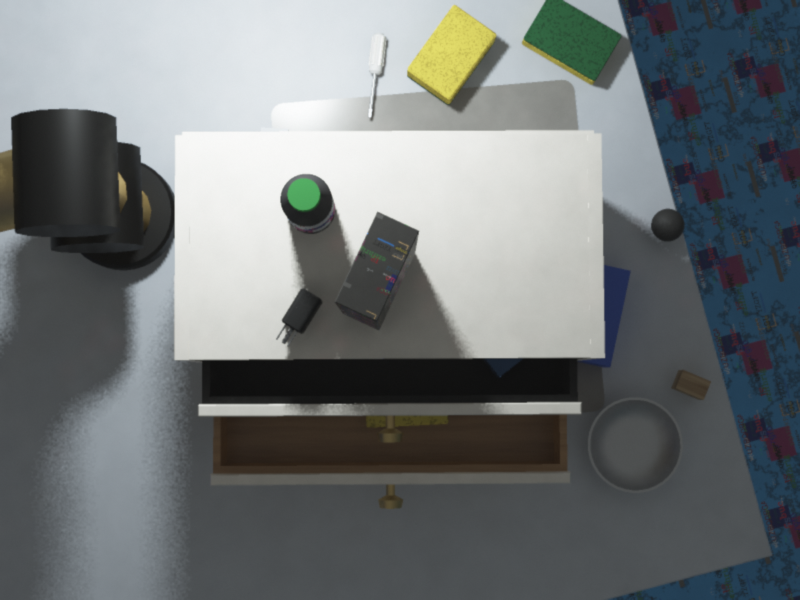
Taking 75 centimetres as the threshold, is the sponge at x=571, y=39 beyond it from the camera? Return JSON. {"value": true}
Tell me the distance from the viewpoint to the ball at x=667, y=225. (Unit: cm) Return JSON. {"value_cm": 156}
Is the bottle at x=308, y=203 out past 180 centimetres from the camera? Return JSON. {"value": false}
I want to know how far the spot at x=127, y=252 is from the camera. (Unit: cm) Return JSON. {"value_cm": 156}
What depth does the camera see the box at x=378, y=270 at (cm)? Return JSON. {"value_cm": 112}
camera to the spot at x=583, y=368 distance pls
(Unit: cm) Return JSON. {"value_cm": 159}
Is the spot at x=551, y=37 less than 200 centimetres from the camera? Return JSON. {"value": true}
